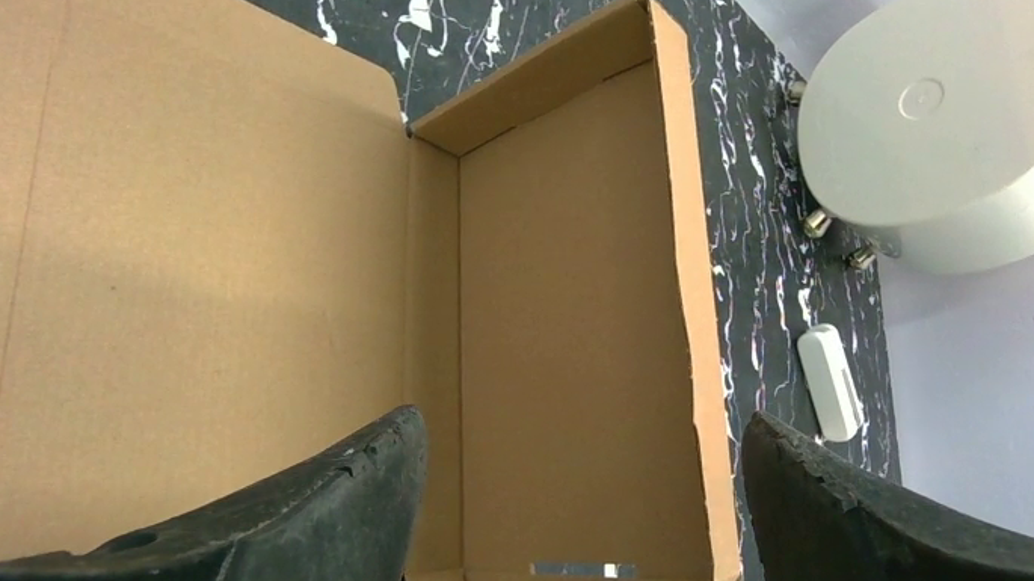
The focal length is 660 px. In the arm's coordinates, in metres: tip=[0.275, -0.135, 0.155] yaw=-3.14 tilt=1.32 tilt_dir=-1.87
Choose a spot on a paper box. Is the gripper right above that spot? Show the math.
Paper box: pixel (568, 317)
Spot straight below the gripper: (290, 462)
Error right in the image ≈ 0.066 m
Error up in the image ≈ 0.057 m
Image right, in the arm's axes = (cos(yaw), sin(yaw)) = (cos(-3.14), sin(-3.14)) = (-1.000, -0.002)
Image up, in the arm's axes = (-sin(yaw), cos(yaw)) = (0.002, -1.000)
Move = error right * image right + error up * image up = 0.066 * (-1.000, -0.002) + 0.057 * (0.002, -1.000) = (-0.066, -0.057) m
Target = tip + move = (0.275, -0.135) + (-0.066, -0.057) = (0.209, -0.192) m
Distance to move = sqrt((-0.066)^2 + (-0.057)^2) = 0.087 m
Lined up (within 0.02 m)? 0.087 >= 0.02, so no
